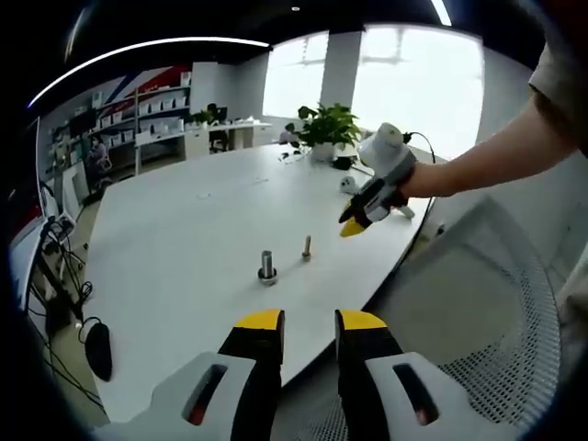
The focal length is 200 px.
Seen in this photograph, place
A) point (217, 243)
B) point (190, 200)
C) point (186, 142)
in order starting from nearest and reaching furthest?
point (217, 243), point (190, 200), point (186, 142)

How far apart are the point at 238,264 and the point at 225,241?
0.09 m

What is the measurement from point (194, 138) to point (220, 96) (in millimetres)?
3139

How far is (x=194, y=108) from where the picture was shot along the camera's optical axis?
403.0 centimetres

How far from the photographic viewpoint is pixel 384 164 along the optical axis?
252 millimetres

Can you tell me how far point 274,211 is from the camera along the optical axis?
566 millimetres

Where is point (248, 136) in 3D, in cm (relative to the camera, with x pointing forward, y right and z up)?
(323.0, -110.6, 162.0)

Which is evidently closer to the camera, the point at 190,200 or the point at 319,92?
the point at 190,200

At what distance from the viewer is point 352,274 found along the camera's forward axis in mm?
392

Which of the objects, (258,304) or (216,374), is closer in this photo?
(216,374)

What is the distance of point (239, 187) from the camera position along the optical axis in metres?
0.69

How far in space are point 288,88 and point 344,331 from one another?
426.3 cm

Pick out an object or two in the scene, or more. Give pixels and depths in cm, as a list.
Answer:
- potted plant (328, 126): 96.1 cm
- stud (266, 265): 32.5 cm
- small bolt (307, 246): 40.4 cm

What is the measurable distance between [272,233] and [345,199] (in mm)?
331

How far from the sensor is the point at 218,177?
76.1cm

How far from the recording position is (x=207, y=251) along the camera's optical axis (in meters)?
0.40

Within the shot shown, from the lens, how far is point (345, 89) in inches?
96.23

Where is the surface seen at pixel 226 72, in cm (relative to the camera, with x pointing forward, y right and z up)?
(400.8, -238.2, 441.6)
